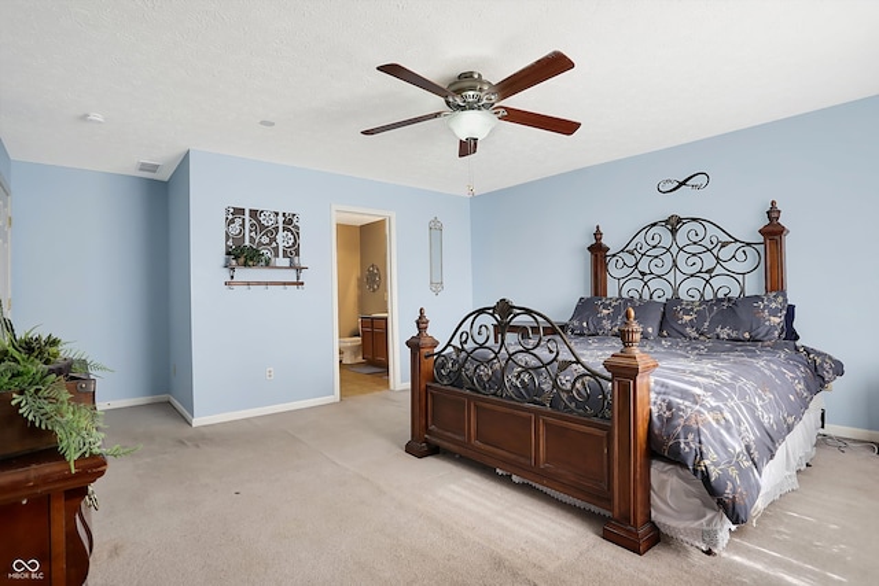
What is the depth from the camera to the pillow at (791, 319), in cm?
364.3
